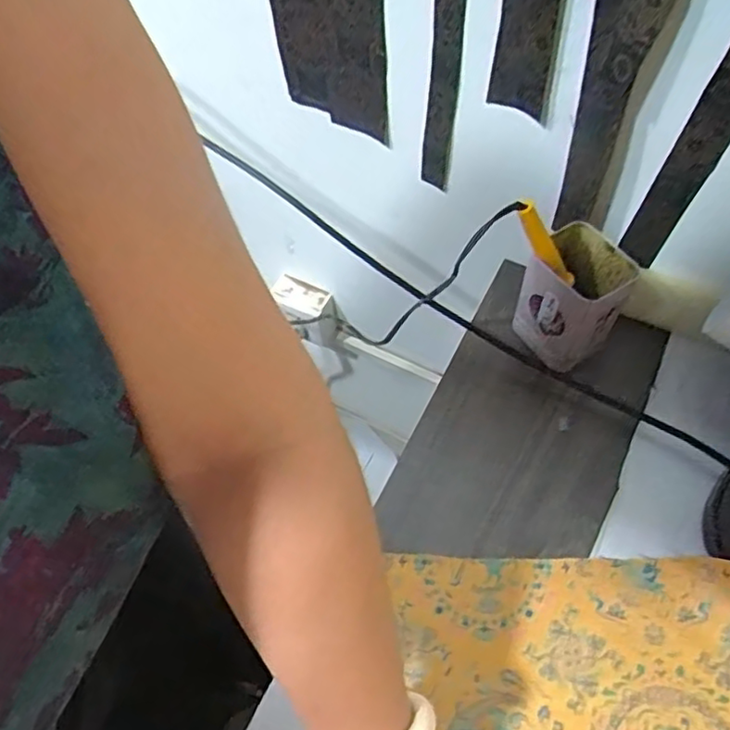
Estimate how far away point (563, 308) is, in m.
0.51
